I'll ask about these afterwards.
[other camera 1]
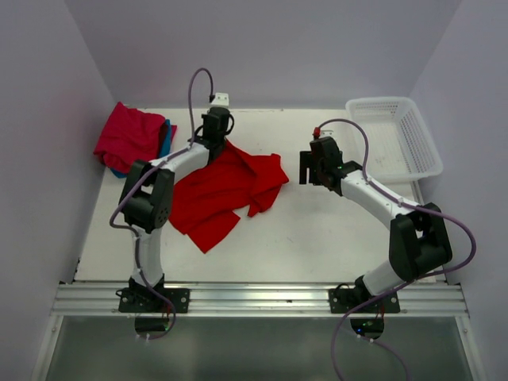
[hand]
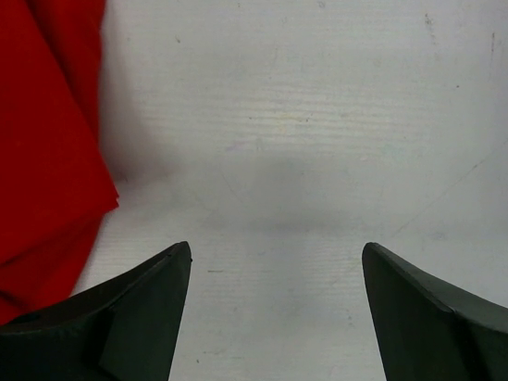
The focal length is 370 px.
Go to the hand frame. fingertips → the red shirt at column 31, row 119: 14.6 cm
